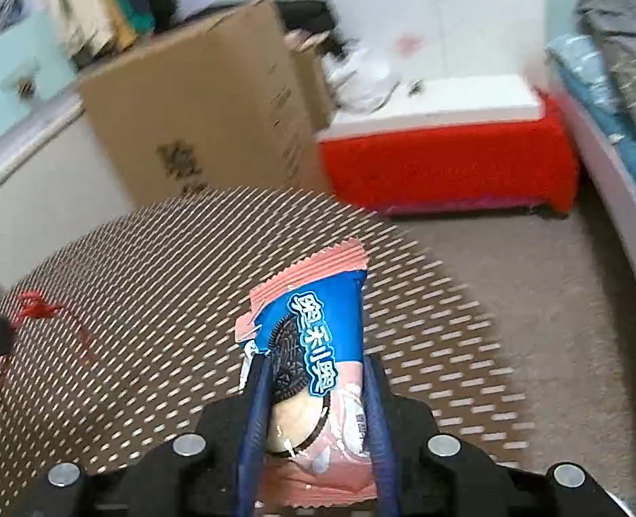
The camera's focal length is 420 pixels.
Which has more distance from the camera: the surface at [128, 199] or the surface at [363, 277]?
The surface at [128, 199].
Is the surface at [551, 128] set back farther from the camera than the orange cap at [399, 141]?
There isn't an orange cap in this view.
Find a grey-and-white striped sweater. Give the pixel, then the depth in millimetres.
No grey-and-white striped sweater in view, so I can't say.
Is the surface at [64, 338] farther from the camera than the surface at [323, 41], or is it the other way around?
The surface at [323, 41].
